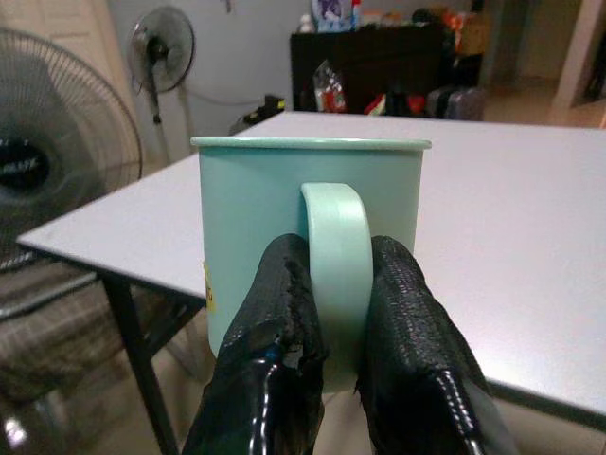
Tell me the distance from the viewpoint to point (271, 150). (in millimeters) Close to 104 mm.
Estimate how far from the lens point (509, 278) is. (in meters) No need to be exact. Close to 0.35 m.
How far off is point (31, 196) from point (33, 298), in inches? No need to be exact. Close to 8 in.
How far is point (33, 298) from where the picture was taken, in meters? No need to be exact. Roughly 0.79 m.
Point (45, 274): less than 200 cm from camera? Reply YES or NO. YES.
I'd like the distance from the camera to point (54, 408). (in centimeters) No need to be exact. 100 cm.
